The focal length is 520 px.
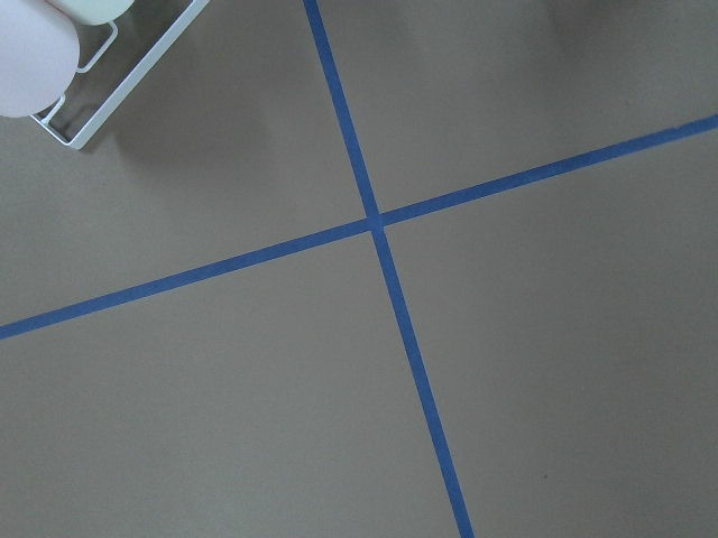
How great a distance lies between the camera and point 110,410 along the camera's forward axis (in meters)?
0.40

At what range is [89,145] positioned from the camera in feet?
1.32

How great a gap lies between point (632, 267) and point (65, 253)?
1.409ft

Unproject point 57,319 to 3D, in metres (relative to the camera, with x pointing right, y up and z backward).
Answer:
(-0.233, -0.037, -0.403)

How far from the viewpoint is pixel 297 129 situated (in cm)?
39.7

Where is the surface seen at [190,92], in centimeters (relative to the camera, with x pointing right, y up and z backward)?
(-13.0, 13.8, -40.0)

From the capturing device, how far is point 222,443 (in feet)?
1.30

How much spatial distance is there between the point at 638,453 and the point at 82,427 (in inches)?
16.56

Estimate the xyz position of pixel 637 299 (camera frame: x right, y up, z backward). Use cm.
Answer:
(20.6, -2.0, -38.6)

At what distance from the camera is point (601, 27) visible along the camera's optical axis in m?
0.39

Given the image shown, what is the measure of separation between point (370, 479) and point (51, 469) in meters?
0.25

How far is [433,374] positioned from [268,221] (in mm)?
170

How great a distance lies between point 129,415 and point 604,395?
1.175 feet

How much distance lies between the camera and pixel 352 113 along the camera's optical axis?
395mm

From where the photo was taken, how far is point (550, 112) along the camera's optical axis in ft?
1.28

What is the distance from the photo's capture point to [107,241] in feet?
1.32

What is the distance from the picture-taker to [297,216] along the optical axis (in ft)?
1.30
